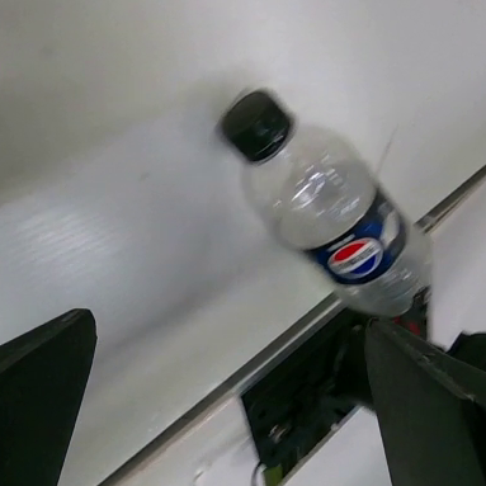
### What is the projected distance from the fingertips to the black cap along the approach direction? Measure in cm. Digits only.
10.0

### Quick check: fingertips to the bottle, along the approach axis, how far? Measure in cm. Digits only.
9.4

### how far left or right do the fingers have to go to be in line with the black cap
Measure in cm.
right 0.9

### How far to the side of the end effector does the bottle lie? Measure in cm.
right 3.9

